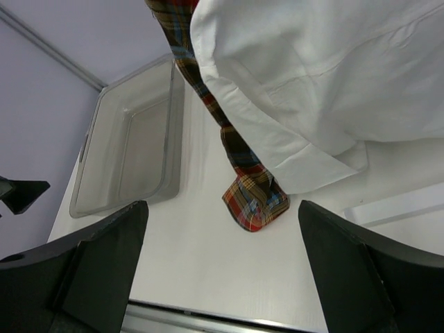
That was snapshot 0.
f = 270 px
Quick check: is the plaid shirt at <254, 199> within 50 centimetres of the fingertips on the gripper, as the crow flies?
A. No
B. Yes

B

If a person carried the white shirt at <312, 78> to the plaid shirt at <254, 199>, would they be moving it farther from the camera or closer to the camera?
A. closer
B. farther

B

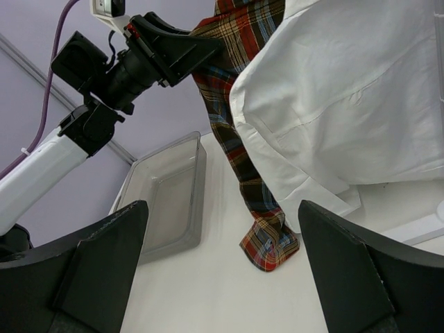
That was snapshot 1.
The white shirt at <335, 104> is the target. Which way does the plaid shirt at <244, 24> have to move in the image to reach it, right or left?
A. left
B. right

B

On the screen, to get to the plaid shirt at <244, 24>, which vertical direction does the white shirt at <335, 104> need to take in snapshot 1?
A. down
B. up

B

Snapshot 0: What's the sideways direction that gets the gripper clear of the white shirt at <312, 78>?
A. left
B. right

A

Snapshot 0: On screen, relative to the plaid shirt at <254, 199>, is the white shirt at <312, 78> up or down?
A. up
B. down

A

